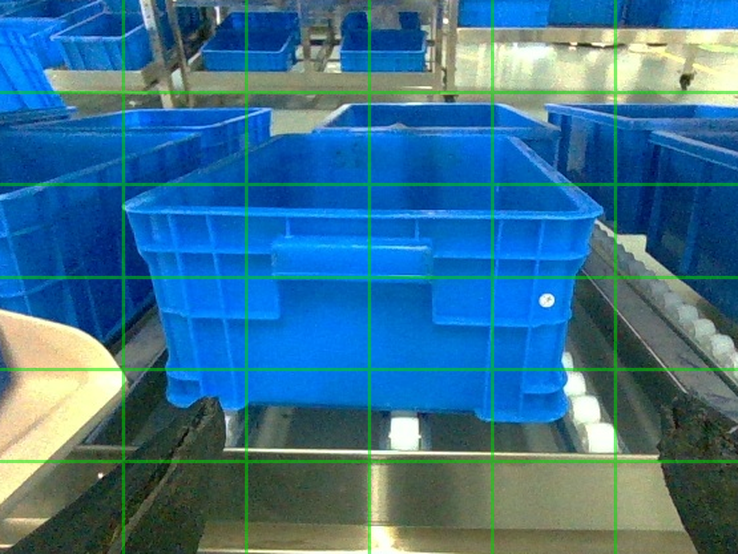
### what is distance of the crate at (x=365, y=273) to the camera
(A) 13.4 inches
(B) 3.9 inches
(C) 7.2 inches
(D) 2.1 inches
A

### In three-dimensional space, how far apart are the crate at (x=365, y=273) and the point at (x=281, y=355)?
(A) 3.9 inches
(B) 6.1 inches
A

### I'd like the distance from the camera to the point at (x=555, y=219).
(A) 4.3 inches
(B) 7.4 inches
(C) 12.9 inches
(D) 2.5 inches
C

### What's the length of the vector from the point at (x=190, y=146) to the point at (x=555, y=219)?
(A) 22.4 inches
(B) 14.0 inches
A

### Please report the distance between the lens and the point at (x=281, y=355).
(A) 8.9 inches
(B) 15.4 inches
B

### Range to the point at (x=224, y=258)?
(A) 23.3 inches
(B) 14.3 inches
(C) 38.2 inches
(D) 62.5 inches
B

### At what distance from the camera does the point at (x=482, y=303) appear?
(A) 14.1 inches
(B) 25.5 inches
A

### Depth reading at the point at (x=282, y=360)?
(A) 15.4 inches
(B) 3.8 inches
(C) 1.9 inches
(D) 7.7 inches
A

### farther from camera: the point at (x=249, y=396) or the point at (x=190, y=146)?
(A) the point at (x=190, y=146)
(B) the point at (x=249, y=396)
A

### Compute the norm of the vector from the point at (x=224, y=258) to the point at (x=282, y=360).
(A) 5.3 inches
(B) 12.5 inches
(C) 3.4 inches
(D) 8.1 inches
C

